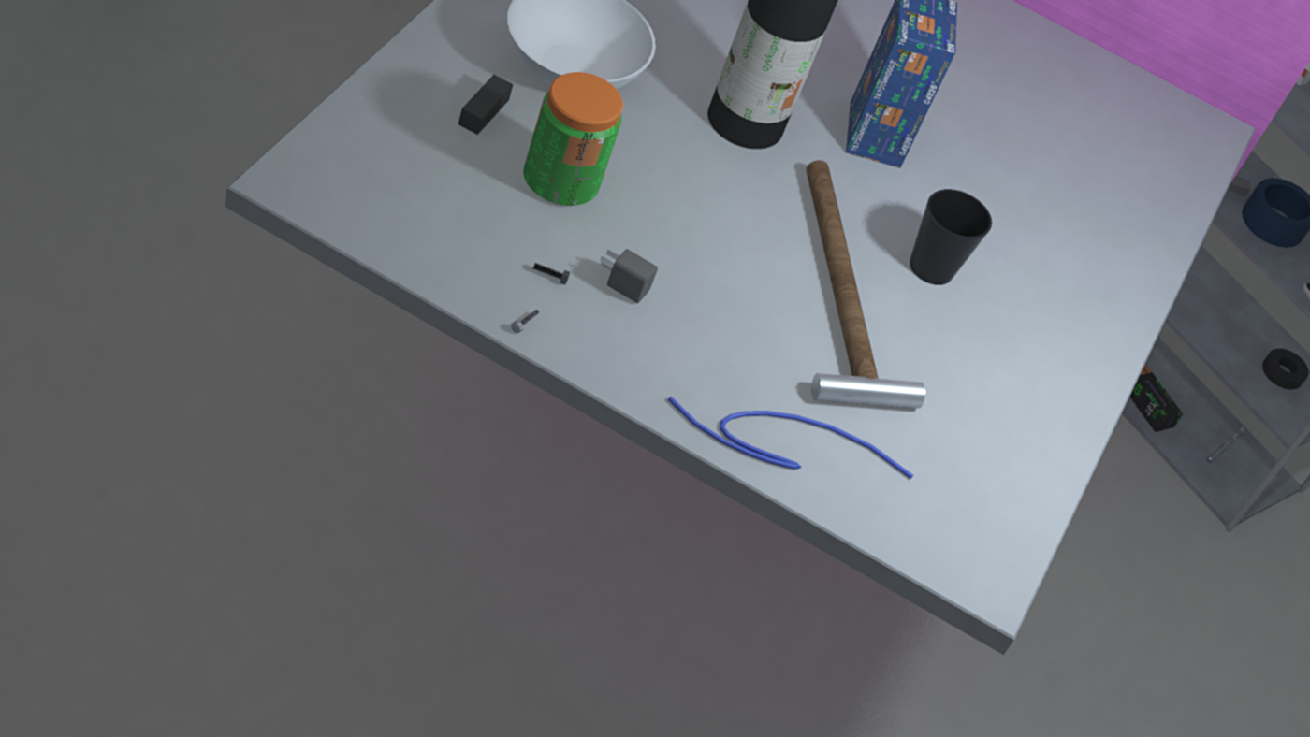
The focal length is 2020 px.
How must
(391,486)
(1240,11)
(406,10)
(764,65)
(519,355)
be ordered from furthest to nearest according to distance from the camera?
1. (406,10)
2. (391,486)
3. (1240,11)
4. (764,65)
5. (519,355)

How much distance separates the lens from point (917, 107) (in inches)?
86.25

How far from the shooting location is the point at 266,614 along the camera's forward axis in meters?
2.717

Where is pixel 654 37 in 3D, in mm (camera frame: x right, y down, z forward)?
(-1, -361, 2211)

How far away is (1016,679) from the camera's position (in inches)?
116.94

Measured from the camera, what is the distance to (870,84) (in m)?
2.209

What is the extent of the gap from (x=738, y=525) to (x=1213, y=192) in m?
0.948

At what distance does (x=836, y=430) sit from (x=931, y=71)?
0.436 m

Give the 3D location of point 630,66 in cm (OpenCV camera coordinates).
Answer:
(-2.7, -33.1, 222.0)

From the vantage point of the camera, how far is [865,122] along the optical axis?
7.266 feet

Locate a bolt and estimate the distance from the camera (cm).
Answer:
(518, 325), 194.3 cm

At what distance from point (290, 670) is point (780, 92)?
3.481 feet

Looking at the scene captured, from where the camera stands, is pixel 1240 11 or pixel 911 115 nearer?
pixel 911 115

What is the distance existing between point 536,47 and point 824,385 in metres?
0.535

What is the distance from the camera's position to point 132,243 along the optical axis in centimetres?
308.1

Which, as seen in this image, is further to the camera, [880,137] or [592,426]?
[592,426]

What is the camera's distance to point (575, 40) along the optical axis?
225.0 centimetres

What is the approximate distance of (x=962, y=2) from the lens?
8.186 feet
